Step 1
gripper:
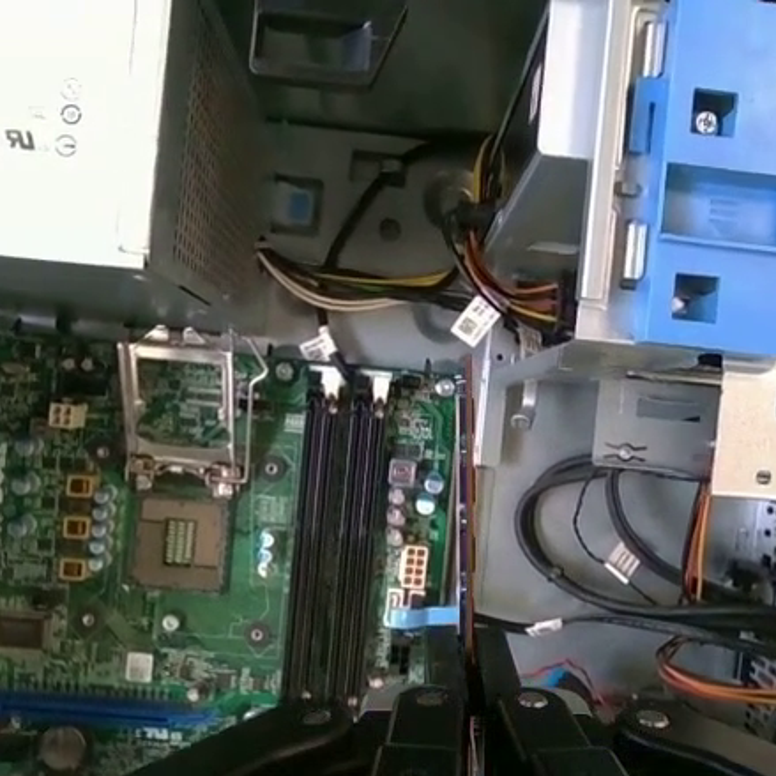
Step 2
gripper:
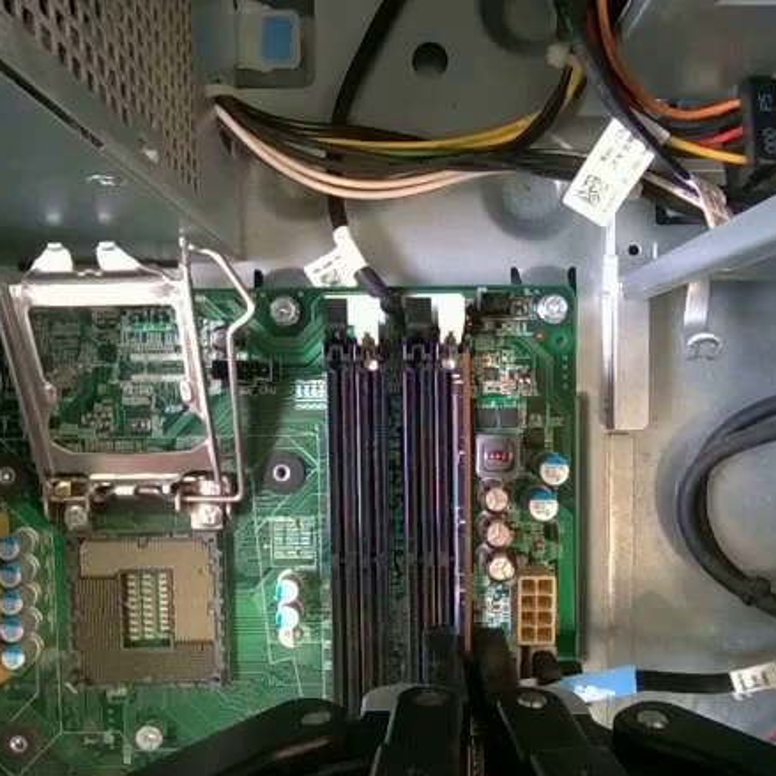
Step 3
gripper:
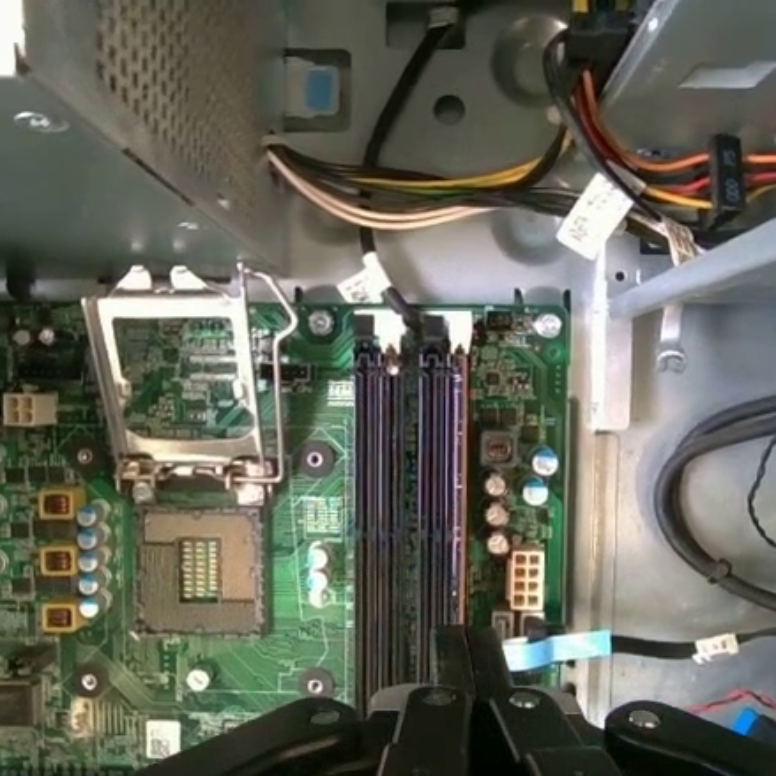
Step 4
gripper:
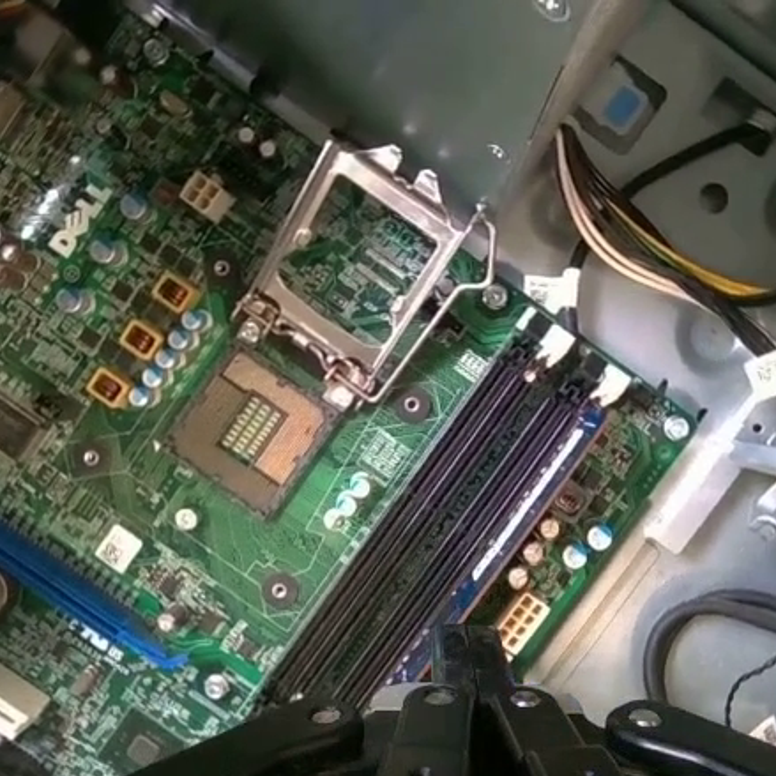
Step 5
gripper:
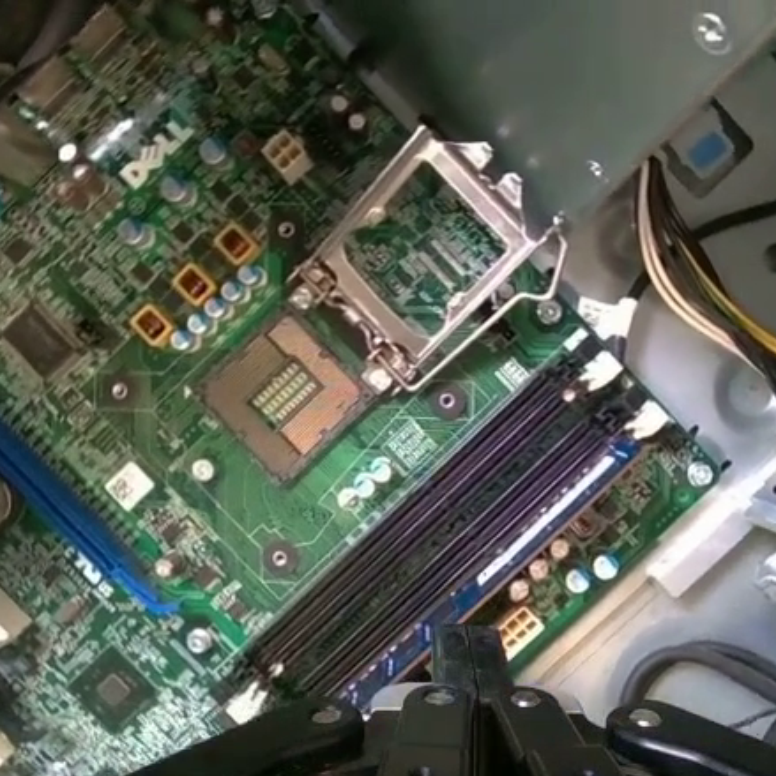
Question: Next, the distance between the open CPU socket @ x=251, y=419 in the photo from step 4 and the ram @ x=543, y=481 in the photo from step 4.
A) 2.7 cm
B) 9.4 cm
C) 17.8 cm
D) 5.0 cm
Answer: B) 9.4 cm

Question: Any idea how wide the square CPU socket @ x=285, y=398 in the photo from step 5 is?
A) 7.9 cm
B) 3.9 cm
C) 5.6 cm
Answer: B) 3.9 cm

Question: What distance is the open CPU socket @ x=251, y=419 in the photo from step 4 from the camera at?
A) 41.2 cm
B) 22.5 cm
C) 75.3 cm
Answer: B) 22.5 cm

